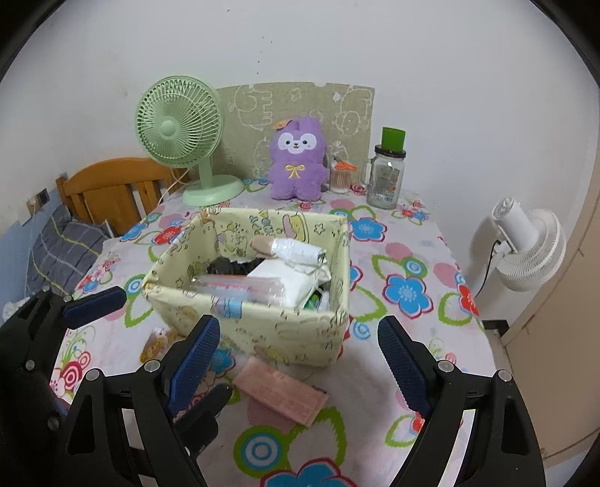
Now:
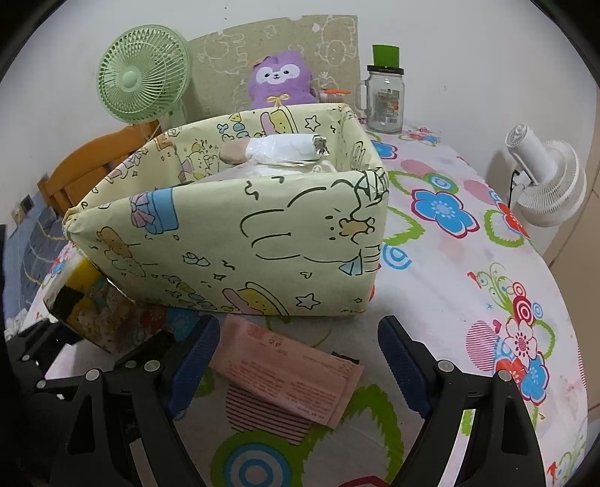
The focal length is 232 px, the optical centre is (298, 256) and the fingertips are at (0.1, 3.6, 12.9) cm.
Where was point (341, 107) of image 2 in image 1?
[341, 220]
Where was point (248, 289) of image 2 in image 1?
[269, 348]
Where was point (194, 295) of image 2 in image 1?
[234, 345]
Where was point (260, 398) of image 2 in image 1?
[268, 406]
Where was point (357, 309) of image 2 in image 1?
[329, 363]
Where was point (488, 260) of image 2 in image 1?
[431, 336]
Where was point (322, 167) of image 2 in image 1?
[321, 270]
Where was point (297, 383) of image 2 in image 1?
[290, 400]
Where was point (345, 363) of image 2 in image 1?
[318, 393]
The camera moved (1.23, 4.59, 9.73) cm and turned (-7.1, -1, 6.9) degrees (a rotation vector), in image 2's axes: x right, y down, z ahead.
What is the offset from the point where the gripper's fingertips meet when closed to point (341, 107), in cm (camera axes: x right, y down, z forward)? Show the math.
Same point in image 1: (341, 220)
Lens distortion: too large to triangulate
Depth by eye ≈ 16.7 cm
Right of the camera ≈ 3.7 cm
Down from the camera ≈ -12.8 cm
From the fingertips = (right, down, depth) − fingertips = (3.7, -12.8, 16.7) − (0.1, 3.6, 12.9) = (3.6, -16.4, 3.8) cm
Would the fingertips close on that exact spot? no
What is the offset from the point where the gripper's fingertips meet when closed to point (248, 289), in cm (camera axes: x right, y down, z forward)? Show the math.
Same point in image 1: (269, 348)
Lens distortion: small
Corrected for the turn = (269, 348) rotated by (7.1, 1, -6.9) degrees = (283, 318)
Shift in x = 283 − 248 = 35 px
Pixels from centre = 283 − 298 = -15 px
Depth = (focal length × move right − pixels from centre × move ahead) / shift = (232 × 1.23 − (-15) × 9.73) / 35 = (285.36 − (-145.95)) / 35 = 431.31 / 35 = 12.3 cm
Right of the camera = (x − centre x) × depth / focal length = (248 − 298) × 12.3 / 232 = -2.7 cm
Down from the camera = (y − centre y) × depth / focal length = (289 − 256) × 12.3 / 232 = 1.7 cm
From the fingertips = (right, down, depth) − fingertips = (-2.7, 1.7, 12.3) − (0.1, 3.6, 12.9) = (-2.8, -1.9, -0.6) cm
Would the fingertips close on that exact spot? no
